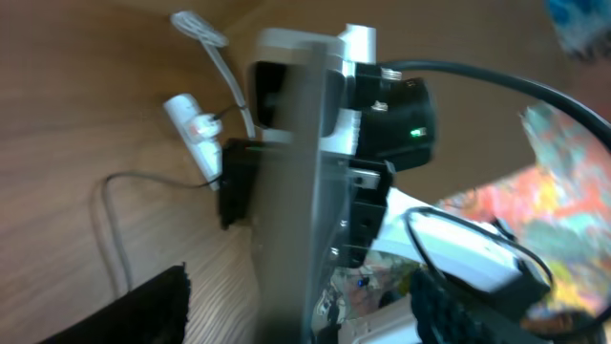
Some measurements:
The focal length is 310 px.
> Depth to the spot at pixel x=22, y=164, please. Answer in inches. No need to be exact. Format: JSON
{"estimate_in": 14}
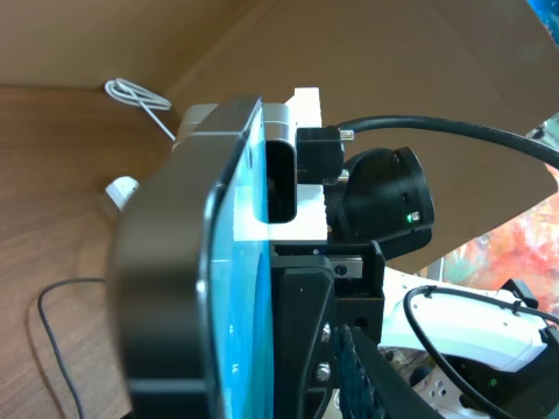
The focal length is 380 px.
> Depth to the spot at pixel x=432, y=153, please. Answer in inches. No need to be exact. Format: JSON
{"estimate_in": 35}
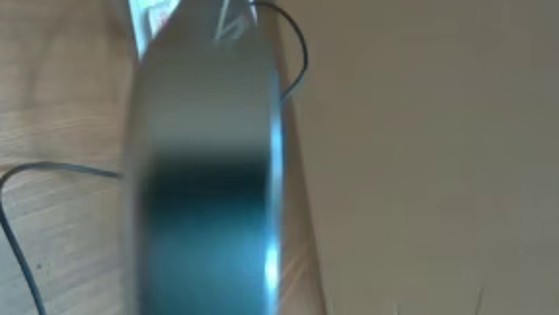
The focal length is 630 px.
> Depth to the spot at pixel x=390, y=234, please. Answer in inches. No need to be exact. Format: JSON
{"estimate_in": 37}
